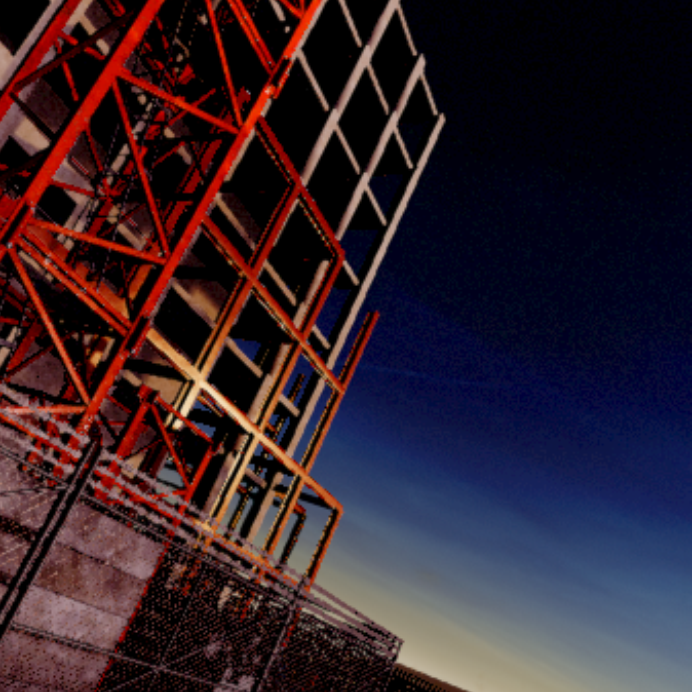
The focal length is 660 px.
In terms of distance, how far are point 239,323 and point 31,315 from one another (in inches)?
1022

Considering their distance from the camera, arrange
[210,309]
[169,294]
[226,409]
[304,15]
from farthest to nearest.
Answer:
1. [210,309]
2. [169,294]
3. [226,409]
4. [304,15]

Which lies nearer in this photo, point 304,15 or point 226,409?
point 304,15

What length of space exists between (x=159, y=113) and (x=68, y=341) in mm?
12303

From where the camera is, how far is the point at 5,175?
8.07 meters

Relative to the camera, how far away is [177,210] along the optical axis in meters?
18.9

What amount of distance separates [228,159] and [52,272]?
12.0 ft

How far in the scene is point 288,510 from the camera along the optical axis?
25.9 m

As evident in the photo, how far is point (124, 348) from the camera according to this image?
892cm

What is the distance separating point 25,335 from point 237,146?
4.53 metres

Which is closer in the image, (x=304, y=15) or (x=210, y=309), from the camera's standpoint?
(x=304, y=15)

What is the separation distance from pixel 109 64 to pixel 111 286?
19.8 metres

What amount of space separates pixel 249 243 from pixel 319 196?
1039 centimetres

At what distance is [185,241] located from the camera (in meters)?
9.75

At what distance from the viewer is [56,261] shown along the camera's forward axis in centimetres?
789

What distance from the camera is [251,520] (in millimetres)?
30741

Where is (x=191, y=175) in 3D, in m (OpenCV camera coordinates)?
(-4.64, -4.93, 19.25)

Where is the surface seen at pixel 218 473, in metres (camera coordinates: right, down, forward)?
(-5.72, 5.62, 27.96)

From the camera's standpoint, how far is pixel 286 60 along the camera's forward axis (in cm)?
1113

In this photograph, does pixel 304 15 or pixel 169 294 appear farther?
pixel 169 294

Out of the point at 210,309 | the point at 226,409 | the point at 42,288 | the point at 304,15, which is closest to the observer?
the point at 42,288

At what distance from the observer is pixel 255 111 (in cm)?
1077

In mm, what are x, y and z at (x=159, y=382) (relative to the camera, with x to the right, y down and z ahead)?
(-8895, 1748, 29736)
